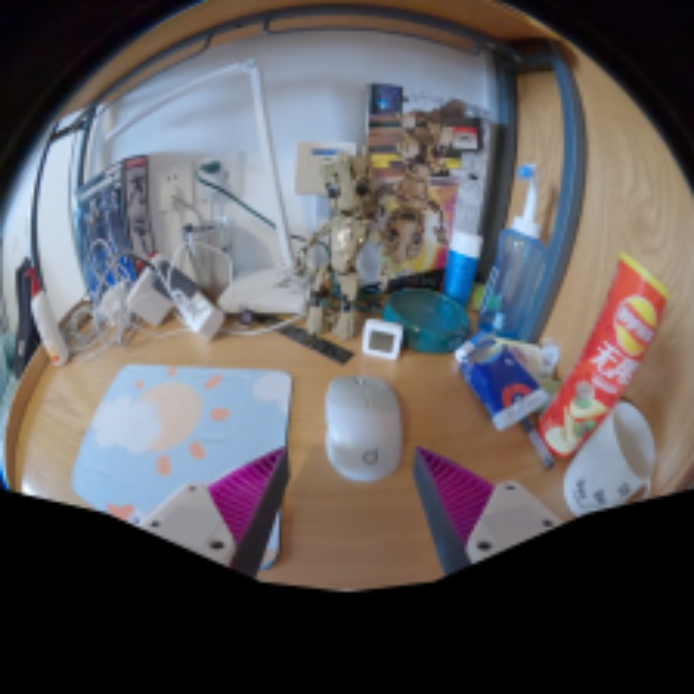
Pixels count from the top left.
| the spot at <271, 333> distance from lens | 35.5 centimeters. |
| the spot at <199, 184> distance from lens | 35.7 centimeters. |
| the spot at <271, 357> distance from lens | 31.6 centimeters. |
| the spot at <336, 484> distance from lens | 19.7 centimeters. |
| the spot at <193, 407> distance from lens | 24.5 centimeters. |
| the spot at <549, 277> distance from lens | 26.6 centimeters. |
